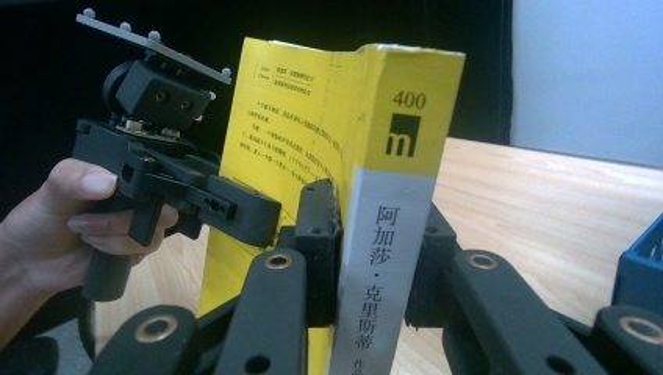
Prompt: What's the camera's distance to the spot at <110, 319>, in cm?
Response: 34.2 centimetres

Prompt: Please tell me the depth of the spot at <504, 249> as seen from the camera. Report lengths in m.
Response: 0.330 metres

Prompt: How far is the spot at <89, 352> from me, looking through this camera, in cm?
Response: 30.4 centimetres

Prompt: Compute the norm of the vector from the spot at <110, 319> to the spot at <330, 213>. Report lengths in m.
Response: 0.365 metres

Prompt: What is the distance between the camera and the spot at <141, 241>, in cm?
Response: 18.5 centimetres

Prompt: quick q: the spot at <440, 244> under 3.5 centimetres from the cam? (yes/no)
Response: No

